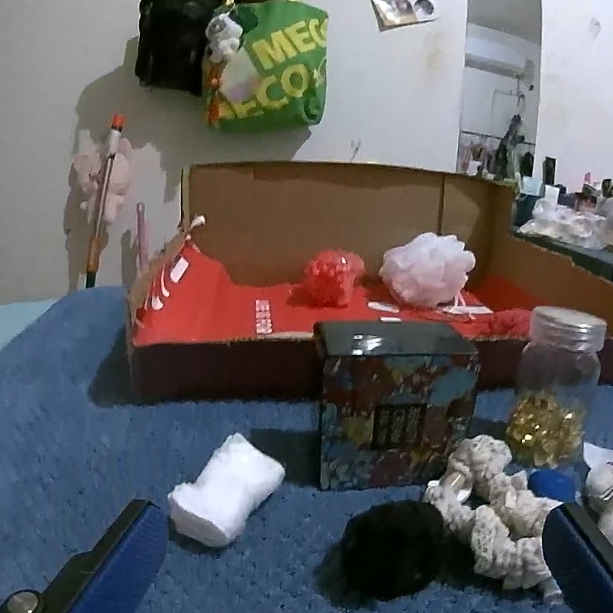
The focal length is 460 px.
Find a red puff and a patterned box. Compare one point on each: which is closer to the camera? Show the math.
Red puff: pixel (328, 282), depth ≈ 40.9 cm
Patterned box: pixel (399, 385), depth ≈ 18.3 cm
Depths: 18.3 < 40.9
Closer: patterned box
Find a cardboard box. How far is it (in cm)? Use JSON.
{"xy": [271, 215], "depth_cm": 45.9}
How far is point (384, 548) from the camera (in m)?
0.14
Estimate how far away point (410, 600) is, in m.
0.14
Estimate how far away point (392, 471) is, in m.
0.20
